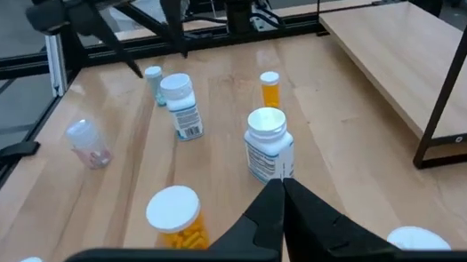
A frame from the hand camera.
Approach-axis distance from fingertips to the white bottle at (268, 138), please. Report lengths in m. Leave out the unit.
0.173
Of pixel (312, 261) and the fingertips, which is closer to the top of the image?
the fingertips
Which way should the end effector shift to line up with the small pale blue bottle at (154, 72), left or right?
left
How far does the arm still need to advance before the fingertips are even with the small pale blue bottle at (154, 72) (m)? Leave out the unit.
0.356
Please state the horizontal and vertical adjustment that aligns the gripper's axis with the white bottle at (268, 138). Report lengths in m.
right: 0.004; down: 0.044
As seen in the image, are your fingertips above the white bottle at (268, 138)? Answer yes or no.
no
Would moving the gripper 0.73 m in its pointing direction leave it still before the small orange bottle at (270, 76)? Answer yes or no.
no
